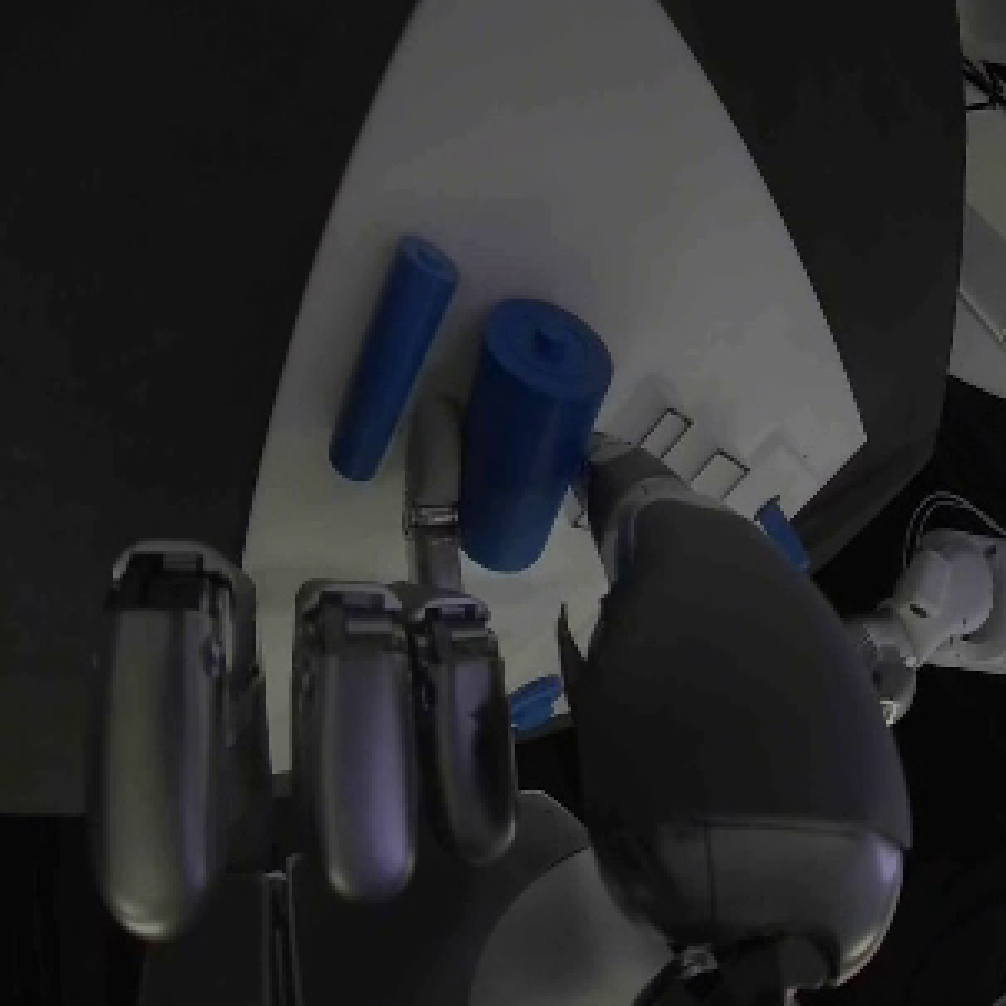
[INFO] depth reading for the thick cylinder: 0.098 metres
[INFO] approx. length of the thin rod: 0.049 metres
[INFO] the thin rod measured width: 0.014 metres
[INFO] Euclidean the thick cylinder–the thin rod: 0.032 metres
